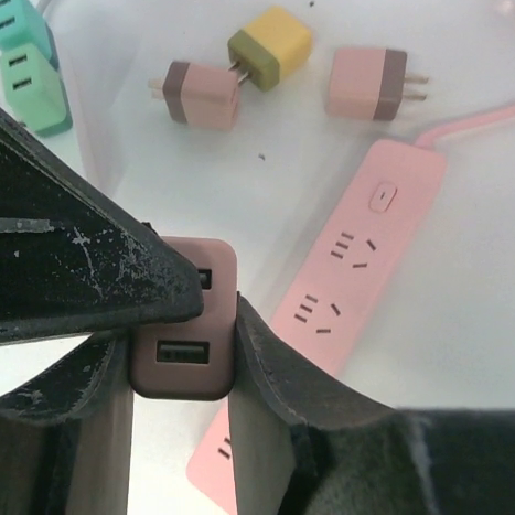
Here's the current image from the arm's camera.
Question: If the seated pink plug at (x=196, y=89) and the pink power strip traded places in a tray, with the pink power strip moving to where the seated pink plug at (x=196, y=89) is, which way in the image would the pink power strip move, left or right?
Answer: Left

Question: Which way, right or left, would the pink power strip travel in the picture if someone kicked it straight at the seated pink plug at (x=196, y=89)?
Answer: Left

